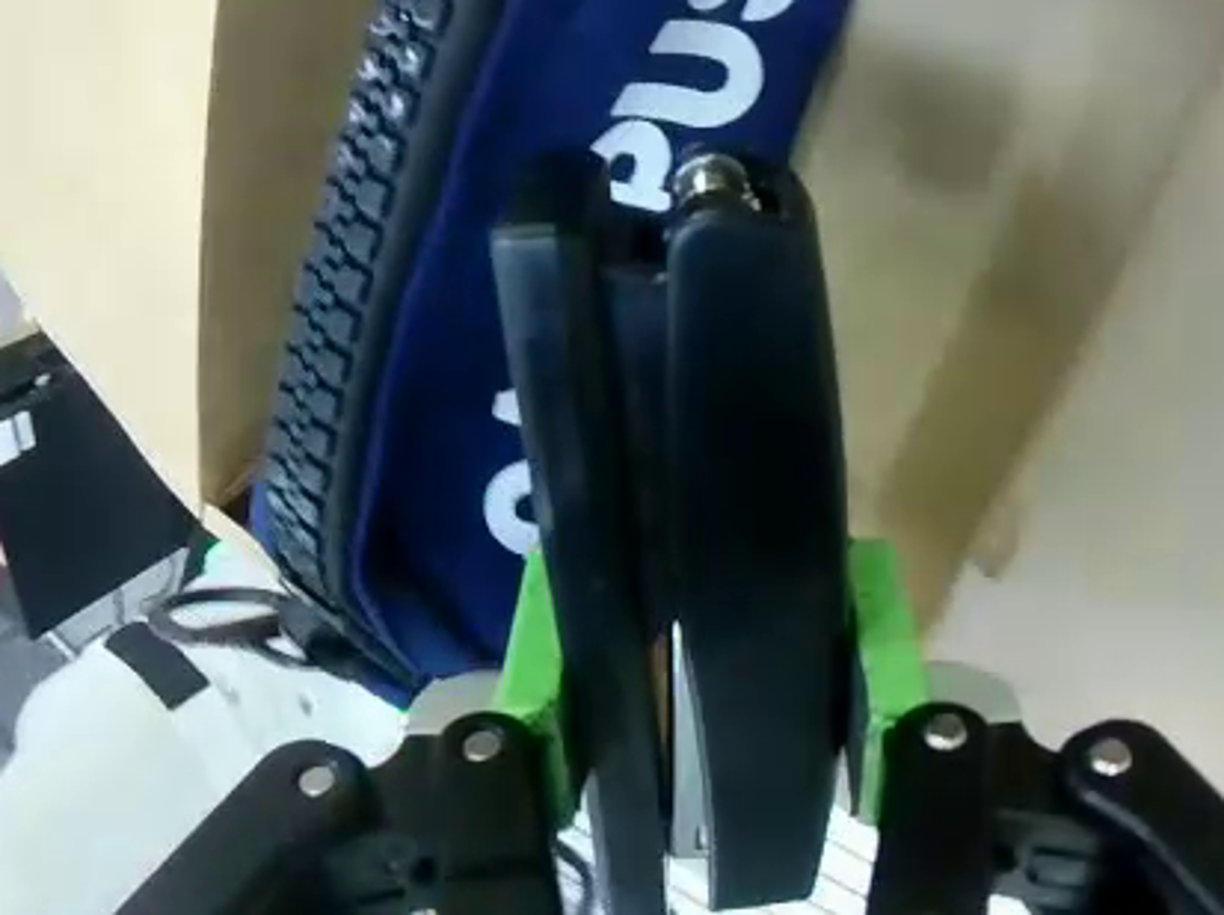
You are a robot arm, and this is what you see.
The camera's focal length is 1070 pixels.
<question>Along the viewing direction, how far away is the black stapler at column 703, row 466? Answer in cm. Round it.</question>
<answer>Close to 11 cm.</answer>
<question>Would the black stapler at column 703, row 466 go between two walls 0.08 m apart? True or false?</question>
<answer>True</answer>
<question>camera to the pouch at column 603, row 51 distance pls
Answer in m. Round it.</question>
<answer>The depth is 0.19 m.</answer>
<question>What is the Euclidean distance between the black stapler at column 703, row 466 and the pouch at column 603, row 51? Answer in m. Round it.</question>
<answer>~0.10 m</answer>
